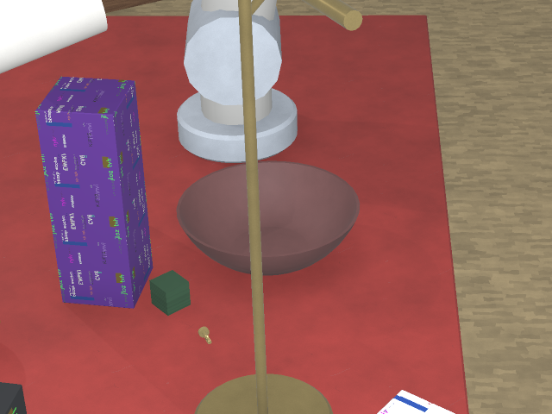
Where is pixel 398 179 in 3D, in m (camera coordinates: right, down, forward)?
(0.133, -0.030, 1.376)

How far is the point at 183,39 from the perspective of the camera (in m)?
1.71

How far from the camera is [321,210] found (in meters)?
1.29

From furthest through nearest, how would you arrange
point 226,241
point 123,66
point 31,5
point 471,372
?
point 471,372 → point 123,66 → point 226,241 → point 31,5

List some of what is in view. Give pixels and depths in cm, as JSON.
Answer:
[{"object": "box", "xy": [96, 190], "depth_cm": 112.3}]

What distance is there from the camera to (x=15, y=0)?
82.4 cm

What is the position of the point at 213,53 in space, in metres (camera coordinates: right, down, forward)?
(-0.067, -0.165, 1.356)

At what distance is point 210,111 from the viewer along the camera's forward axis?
1425mm

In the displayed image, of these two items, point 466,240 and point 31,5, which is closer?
point 31,5

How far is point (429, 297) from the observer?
1189mm

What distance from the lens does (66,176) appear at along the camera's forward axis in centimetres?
112.1

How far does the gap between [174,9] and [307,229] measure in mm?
2321

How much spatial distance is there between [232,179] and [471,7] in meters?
2.30

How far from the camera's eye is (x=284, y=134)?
56.04 inches

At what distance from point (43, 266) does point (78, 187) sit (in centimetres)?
15.8

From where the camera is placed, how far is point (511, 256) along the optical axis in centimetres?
242.2

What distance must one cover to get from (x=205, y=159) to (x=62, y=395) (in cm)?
41.9

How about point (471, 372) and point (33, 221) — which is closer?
point (33, 221)
